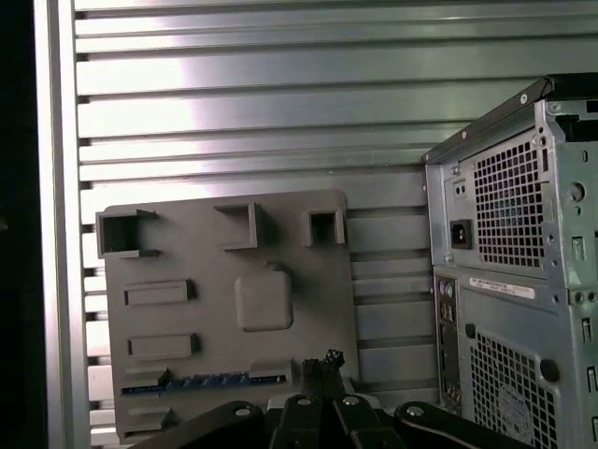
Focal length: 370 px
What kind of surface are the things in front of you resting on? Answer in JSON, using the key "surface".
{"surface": "ridged silver metal"}
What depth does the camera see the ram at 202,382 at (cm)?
Roughly 30.8 centimetres.
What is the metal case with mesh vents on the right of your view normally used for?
It is normally used to house and protect the parts of a desktop computer.
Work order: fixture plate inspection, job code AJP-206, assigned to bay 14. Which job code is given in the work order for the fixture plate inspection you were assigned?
The job code for the fixture plate inspection is AJP-206.
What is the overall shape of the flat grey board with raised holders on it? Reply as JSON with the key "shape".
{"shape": "rectangular with rounded corners"}
